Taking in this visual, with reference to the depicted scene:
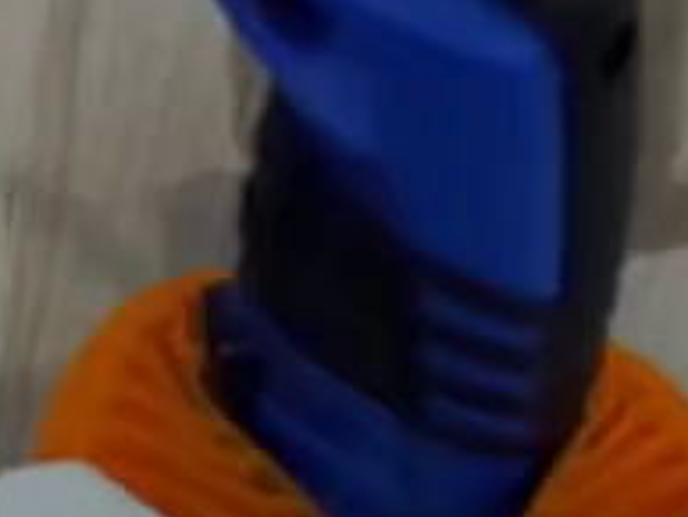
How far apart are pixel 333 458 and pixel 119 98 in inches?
3.01

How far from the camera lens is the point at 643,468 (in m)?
0.17

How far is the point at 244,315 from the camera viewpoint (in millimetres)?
173

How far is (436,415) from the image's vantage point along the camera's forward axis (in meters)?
0.17

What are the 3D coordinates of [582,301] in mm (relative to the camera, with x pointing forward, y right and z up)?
(161, 30, -5)

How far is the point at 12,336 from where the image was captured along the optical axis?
9.62 inches

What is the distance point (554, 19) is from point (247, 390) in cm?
6.7

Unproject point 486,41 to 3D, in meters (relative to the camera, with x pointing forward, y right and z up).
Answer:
(0.135, 0.015, 0.022)

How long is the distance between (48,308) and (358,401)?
0.09 meters

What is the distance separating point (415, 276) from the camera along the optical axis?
0.16 m

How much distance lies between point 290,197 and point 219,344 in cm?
2.7

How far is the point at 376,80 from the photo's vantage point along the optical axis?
5.53 inches

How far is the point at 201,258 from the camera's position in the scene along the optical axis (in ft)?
0.76

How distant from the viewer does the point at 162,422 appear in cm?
17.0

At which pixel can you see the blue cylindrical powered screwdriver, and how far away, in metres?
[411,272], 0.156 metres
